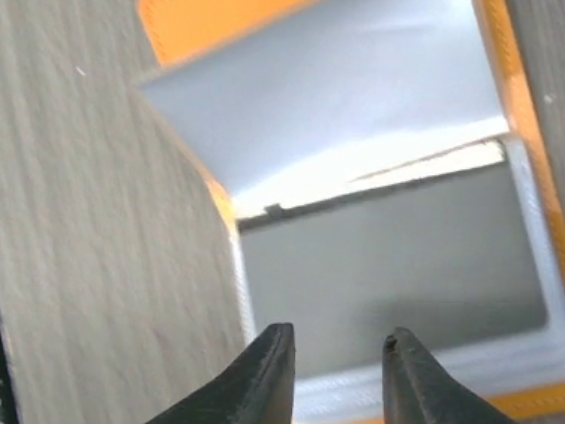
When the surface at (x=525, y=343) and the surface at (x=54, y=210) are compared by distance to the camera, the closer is the surface at (x=525, y=343).
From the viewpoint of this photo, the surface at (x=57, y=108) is 25.0 centimeters away.
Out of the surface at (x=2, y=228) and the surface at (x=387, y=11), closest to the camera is the surface at (x=387, y=11).
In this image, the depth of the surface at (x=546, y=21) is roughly 18.7 centimeters.
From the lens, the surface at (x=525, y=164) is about 17.7 centimeters away.
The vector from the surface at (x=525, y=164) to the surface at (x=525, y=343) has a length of 5.1 centimeters.
